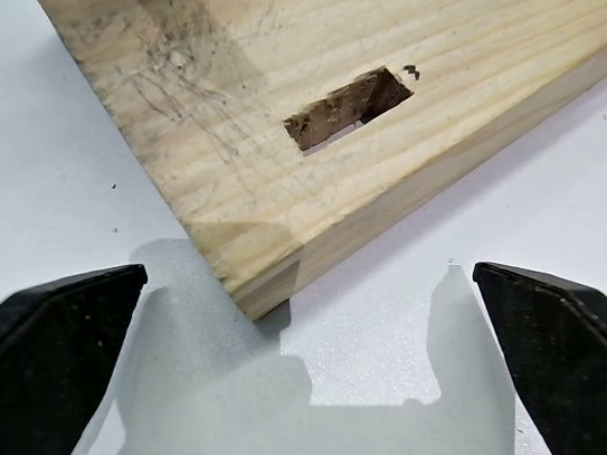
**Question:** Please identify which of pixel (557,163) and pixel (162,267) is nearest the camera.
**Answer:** pixel (162,267)

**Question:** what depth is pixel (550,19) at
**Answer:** roughly 123 mm

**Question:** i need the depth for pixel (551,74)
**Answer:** roughly 111 mm

